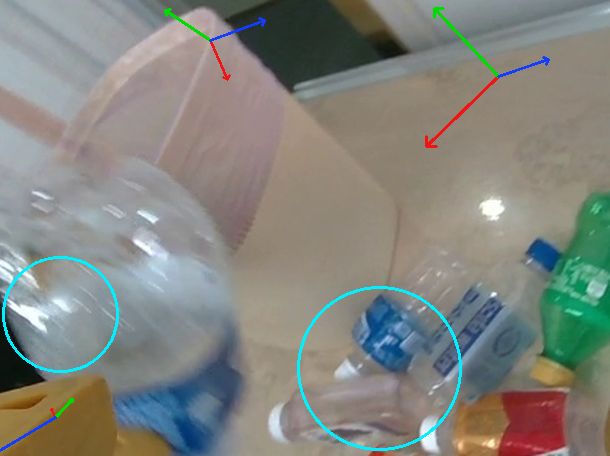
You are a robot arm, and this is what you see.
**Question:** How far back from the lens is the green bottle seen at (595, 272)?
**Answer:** The estimated depth of the green bottle seen at (595, 272) from the camera is 16.1 inches.

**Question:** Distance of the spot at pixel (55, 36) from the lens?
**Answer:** Relative to the camera, the spot at pixel (55, 36) sits at a depth of 30.8 inches.

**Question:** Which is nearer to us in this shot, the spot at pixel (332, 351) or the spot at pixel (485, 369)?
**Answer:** Comparing how far the spot at pixel (332, 351) and the spot at pixel (485, 369) are from the camera, the nearer is the spot at pixel (485, 369).

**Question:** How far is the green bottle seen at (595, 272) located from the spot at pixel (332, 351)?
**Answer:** The Euclidean distance from the green bottle seen at (595, 272) to the spot at pixel (332, 351) measures 12.2 inches.

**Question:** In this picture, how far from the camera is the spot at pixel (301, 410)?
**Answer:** The distance from the camera to the spot at pixel (301, 410) is 21.6 inches.

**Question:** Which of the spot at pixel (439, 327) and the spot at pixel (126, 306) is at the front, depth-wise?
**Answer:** Of the spot at pixel (439, 327) and the spot at pixel (126, 306), nearest the camera position is the spot at pixel (126, 306).

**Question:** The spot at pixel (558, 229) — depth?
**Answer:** From the viewpoint of this photo, the spot at pixel (558, 229) is 20.1 inches away.

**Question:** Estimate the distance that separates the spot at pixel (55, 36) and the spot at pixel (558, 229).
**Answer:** The estimated distance from the spot at pixel (558, 229) to the spot at pixel (55, 36) is 26.7 inches.

